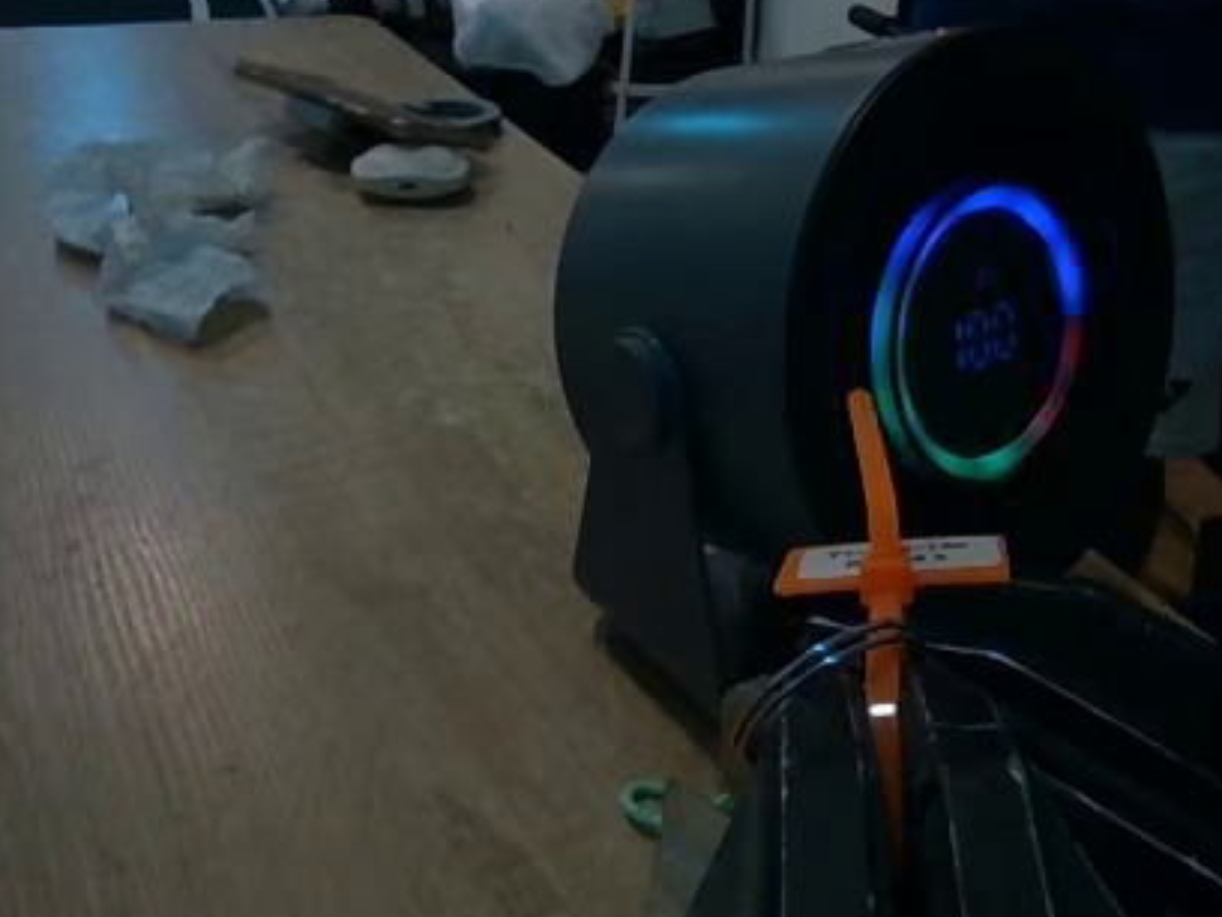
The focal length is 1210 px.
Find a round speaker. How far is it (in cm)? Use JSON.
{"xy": [917, 223], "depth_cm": 27.0}
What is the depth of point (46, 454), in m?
0.424
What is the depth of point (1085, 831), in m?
0.120
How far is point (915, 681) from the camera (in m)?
0.099
